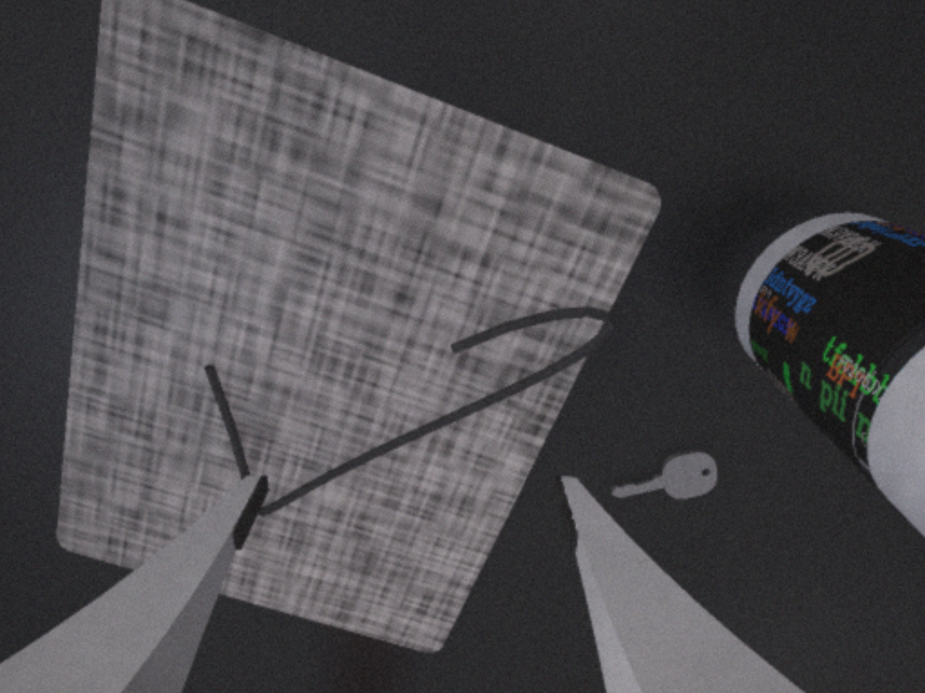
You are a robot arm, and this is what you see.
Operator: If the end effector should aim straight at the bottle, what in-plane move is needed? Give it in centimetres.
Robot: Right 12.7 centimeters and up 2.7 centimeters
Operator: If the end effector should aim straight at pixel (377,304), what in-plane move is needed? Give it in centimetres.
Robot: Left 2.0 centimeters and up 1.2 centimeters
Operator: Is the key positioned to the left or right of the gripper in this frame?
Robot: Right
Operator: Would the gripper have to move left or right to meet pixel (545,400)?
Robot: Right
